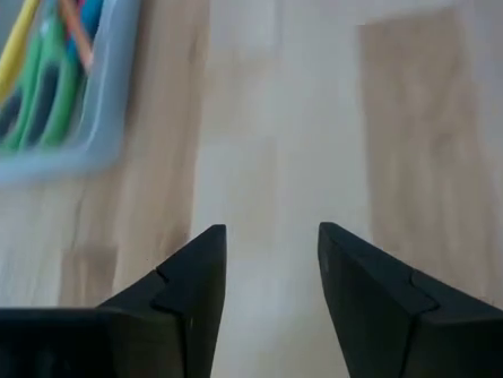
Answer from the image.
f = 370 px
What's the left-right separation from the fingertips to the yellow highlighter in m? From here, 0.178 meters to the left.
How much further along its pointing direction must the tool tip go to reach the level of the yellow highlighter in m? Roughly 0.174 meters.
